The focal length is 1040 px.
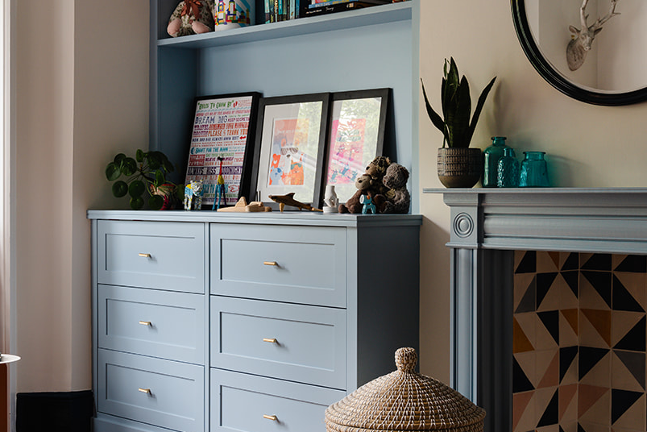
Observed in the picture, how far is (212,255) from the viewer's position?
379 cm

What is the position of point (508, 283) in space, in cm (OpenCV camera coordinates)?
(56, 20, 329)

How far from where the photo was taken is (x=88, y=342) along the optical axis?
4.32 metres

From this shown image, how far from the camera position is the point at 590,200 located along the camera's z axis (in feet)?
9.54

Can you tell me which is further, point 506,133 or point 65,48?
point 65,48

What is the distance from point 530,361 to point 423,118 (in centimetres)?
84

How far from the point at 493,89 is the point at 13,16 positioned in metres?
1.98

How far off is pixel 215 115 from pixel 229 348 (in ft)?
3.78

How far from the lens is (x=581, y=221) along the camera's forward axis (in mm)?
2942

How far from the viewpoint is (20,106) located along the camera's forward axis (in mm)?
4171

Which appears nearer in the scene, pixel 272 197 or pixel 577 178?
pixel 577 178

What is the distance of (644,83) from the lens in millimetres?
2960

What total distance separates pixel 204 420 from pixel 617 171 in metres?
1.73

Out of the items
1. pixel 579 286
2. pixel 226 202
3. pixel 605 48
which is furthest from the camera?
pixel 226 202

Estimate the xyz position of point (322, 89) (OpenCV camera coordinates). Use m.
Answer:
(0.00, -0.50, 4.11)

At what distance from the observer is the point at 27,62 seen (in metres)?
4.17

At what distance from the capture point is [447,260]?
3.42 metres

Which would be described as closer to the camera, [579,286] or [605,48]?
[605,48]

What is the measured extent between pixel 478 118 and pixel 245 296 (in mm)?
1024

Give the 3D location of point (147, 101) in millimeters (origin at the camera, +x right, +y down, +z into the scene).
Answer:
(-767, -497, 4502)

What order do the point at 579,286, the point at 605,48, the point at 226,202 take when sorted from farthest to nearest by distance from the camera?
the point at 226,202 → the point at 579,286 → the point at 605,48

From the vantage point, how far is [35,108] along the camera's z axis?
420 centimetres

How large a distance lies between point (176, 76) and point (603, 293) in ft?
6.70
